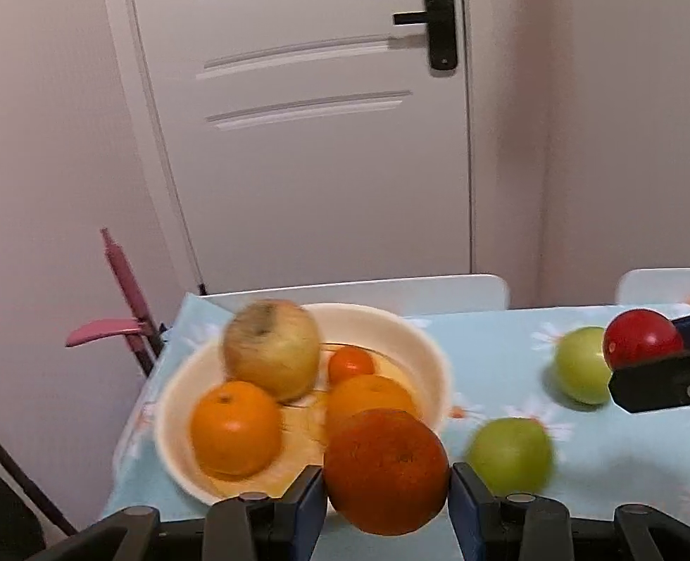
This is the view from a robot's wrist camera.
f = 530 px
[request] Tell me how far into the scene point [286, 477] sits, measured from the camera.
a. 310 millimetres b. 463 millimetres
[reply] a. 310 millimetres
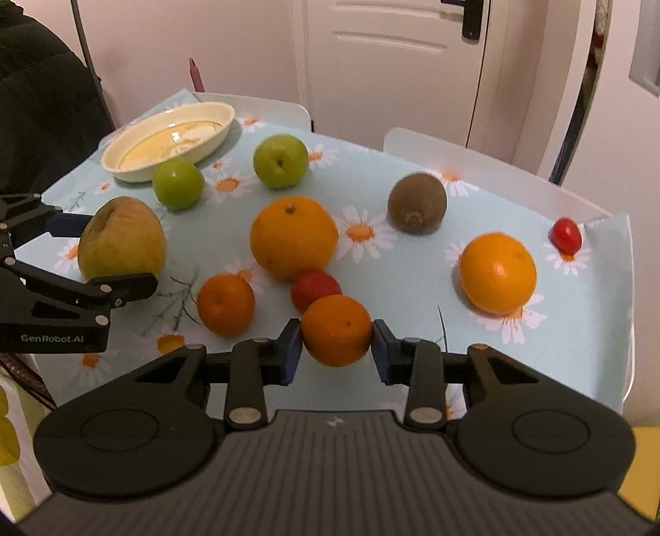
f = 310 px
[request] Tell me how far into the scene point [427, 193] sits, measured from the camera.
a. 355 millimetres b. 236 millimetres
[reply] b. 236 millimetres
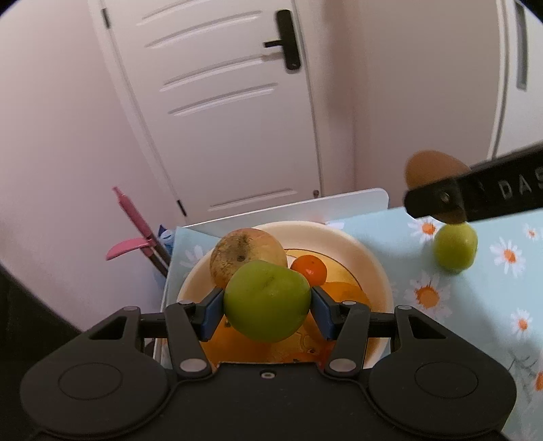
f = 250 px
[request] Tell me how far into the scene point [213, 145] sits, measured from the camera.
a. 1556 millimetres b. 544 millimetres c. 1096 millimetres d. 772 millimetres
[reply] c. 1096 millimetres
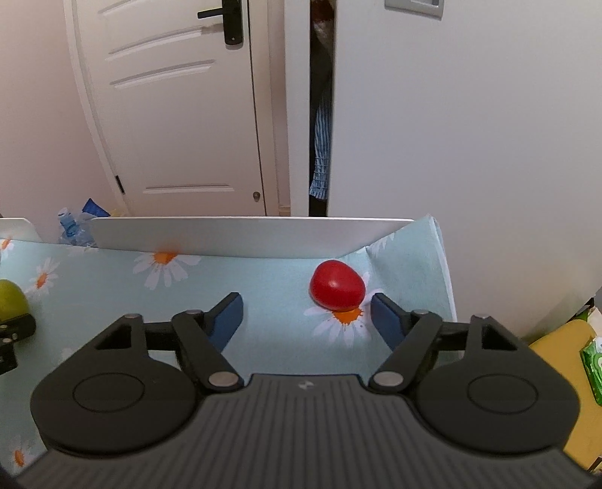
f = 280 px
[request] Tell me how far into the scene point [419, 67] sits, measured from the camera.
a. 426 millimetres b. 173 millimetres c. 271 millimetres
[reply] b. 173 millimetres
